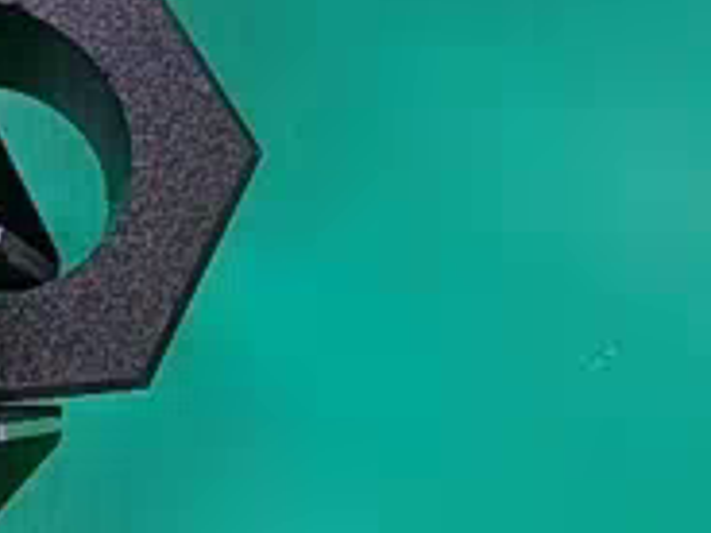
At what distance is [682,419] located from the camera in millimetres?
450

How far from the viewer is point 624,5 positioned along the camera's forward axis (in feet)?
1.43

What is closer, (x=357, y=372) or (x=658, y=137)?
(x=357, y=372)

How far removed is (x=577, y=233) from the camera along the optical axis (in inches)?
16.70

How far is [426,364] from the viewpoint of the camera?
39.8 cm

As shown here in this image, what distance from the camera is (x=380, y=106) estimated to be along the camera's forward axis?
1.301ft

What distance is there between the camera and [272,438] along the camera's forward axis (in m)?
0.38

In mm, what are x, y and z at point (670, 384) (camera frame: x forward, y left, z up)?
(446, -173, -65)

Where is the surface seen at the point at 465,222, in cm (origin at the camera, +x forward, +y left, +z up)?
(40.5, -5.4, 2.1)

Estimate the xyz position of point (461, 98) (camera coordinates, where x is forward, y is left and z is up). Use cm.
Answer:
(40.7, -5.2, 8.0)

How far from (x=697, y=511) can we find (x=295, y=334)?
25.9cm

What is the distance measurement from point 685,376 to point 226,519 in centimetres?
26.0

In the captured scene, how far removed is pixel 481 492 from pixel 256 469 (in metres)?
0.11

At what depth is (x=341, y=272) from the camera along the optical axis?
38.8 centimetres

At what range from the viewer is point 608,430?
43.2 cm

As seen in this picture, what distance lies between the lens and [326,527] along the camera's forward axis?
0.38 metres

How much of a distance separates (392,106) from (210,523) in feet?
0.68

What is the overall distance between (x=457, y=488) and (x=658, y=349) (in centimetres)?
13.7

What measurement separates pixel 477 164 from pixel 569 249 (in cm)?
6.6

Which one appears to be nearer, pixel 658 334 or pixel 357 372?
pixel 357 372
